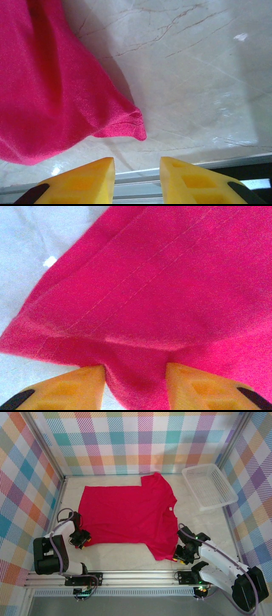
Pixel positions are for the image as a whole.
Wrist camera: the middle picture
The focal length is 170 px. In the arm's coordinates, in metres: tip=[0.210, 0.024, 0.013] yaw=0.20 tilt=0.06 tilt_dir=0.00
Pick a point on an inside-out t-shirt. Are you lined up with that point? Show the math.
Inside-out t-shirt: pixel (161, 291)
Where the gripper would land: (135, 371)
Error right in the image ~ 0.011 m
Error up in the image ~ 0.048 m
Image right, in the arm's axes = (cos(yaw), sin(yaw)) = (cos(0.20), sin(0.20)) = (0.980, 0.199)
Image up, in the arm's axes = (-sin(yaw), cos(yaw)) = (-0.199, 0.980)
Move = error right * image right + error up * image up = 0.011 * (0.980, 0.199) + 0.048 * (-0.199, 0.980) = (0.001, 0.049) m
New position = tip + move = (0.210, 0.024) + (0.001, 0.049) = (0.211, 0.073) m
Distance to move = sqrt(0.001**2 + 0.049**2) = 0.049 m
Lined up (within 0.02 m)? 0.049 >= 0.02, so no
